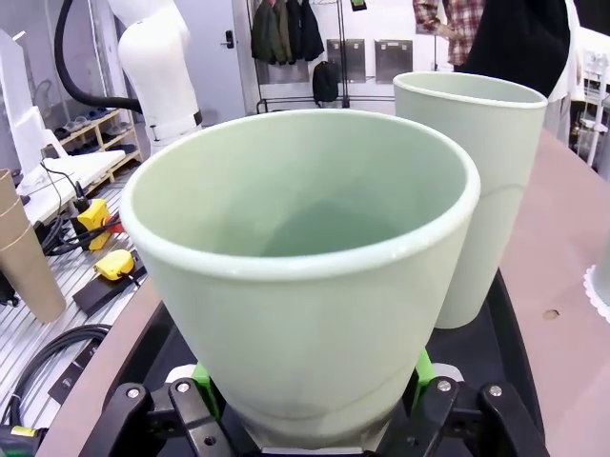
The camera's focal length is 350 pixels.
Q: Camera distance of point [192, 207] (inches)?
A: Its depth is about 4.0 in.
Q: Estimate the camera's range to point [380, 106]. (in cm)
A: That's 377.0 cm.
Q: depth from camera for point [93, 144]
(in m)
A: Its depth is about 2.632 m.
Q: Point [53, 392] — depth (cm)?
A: About 33.1 cm from the camera.
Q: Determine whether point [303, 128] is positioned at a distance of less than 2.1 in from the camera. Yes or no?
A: No.
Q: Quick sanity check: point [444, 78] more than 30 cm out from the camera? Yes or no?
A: No.
